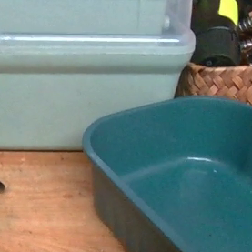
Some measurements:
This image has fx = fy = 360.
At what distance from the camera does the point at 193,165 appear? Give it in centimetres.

About 34.3 centimetres.

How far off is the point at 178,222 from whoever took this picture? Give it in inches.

About 10.9 inches.

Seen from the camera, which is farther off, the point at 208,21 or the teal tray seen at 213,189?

The point at 208,21.

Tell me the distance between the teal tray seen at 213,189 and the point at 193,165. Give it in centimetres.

About 3.5 centimetres.

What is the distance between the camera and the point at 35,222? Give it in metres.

About 0.264 metres.

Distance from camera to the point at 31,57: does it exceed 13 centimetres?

Yep.

